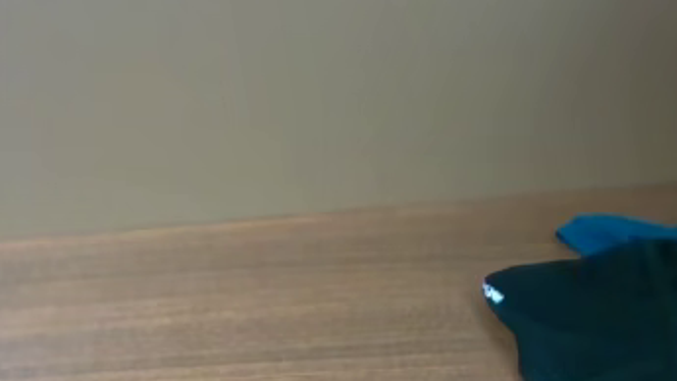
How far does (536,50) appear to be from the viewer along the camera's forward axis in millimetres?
578

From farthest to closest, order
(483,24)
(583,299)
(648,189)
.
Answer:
1. (648,189)
2. (483,24)
3. (583,299)

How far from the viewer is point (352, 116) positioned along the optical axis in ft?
1.96

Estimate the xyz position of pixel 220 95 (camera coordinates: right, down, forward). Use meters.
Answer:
(-0.107, -0.086, 0.584)

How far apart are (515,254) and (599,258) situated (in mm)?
74

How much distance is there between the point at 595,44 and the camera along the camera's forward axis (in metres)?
0.58

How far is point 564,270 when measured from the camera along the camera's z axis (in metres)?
0.45

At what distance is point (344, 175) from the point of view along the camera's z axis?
62.1 cm

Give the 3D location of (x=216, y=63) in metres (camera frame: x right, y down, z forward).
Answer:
(-0.108, -0.112, 0.572)

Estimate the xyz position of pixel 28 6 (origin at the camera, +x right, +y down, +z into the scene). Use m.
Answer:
(-0.264, -0.156, 0.546)

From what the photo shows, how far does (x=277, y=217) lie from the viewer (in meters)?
0.64

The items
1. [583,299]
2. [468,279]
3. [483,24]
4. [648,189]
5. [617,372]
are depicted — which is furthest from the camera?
[648,189]

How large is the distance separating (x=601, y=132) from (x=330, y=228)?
276 mm

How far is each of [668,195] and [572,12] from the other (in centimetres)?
20.1

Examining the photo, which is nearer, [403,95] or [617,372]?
[617,372]

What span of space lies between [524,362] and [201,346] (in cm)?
21.8

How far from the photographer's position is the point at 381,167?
0.62 m

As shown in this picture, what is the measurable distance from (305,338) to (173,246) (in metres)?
0.21

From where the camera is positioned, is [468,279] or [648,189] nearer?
[468,279]

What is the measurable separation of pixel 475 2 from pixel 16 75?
411mm

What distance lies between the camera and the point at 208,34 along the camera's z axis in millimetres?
561

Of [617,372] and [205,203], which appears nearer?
[617,372]

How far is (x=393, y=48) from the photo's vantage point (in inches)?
22.53
